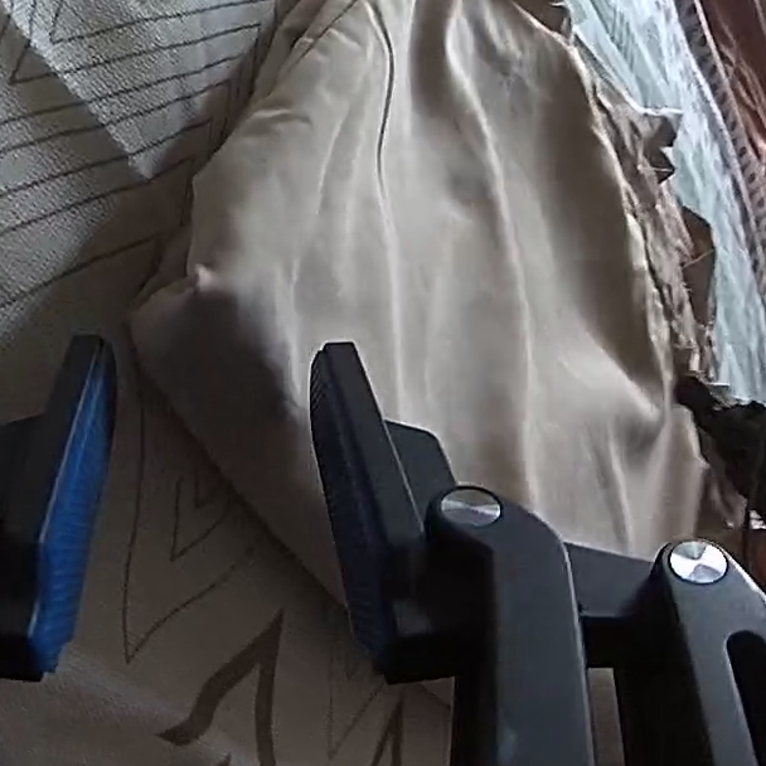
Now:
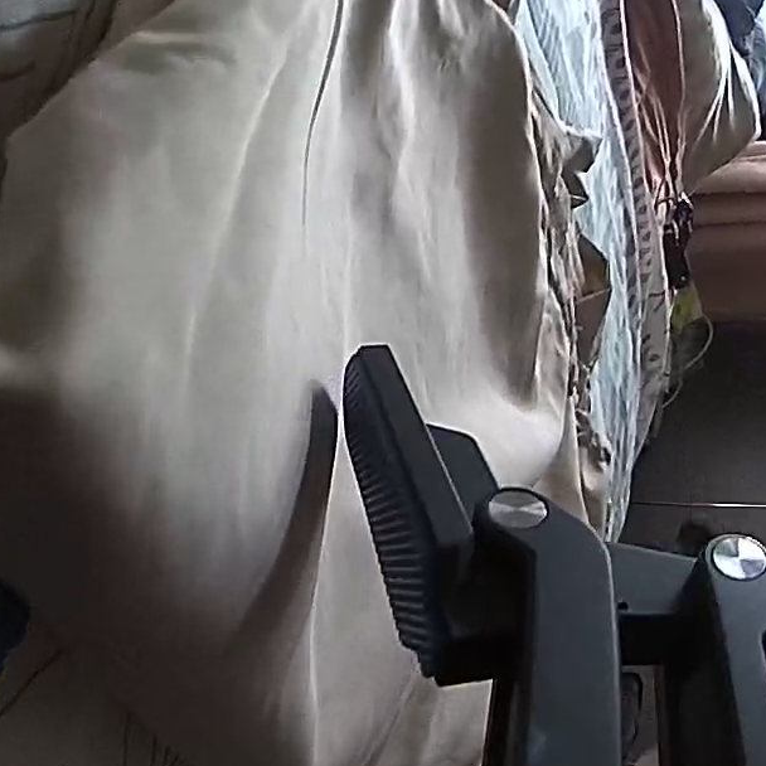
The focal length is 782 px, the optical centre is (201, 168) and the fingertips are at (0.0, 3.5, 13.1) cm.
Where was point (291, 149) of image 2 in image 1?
[362, 170]
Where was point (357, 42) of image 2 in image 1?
[420, 84]
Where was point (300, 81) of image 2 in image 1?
[360, 128]
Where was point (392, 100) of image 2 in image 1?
[470, 115]
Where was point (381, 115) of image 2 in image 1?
[463, 128]
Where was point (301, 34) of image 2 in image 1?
[357, 97]
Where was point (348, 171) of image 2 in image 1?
[437, 175]
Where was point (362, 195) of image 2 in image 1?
[457, 191]
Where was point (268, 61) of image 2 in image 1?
[334, 119]
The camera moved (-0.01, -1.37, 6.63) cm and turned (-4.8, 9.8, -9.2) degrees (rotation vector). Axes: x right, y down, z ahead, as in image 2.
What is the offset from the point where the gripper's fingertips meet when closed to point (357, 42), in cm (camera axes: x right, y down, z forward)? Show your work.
Match in image 1: (420, 84)
Lens distortion: too large to triangulate
Estimated depth ≈ 16.9 cm
Right of the camera = (x - centre x) * depth / focal length = (357 - 201) * 16.9 / 782 = 3.4 cm
Down from the camera = (y - centre y) * depth / focal length = (42 - 168) * 16.9 / 782 = -2.7 cm
From the fingertips = (right, down, depth) - fingertips = (3.4, -2.7, 16.9) - (0.0, 3.5, 13.1) = (3.4, -6.2, 3.8) cm
Between the fingers? no
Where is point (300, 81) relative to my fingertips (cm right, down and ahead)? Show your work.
Match in image 1: (360, 128)
Lens distortion: too large to triangulate
Estimated depth ≈ 13.0 cm
Right of the camera = (x - centre x) * depth / focal length = (300 - 201) * 13.0 / 782 = 1.6 cm
Down from the camera = (y - centre y) * depth / focal length = (81 - 168) * 13.0 / 782 = -1.4 cm
From the fingertips = (right, down, depth) - fingertips = (1.6, -1.4, 13.0) - (0.0, 3.5, 13.1) = (1.6, -4.9, -0.1) cm
Between the fingers? no
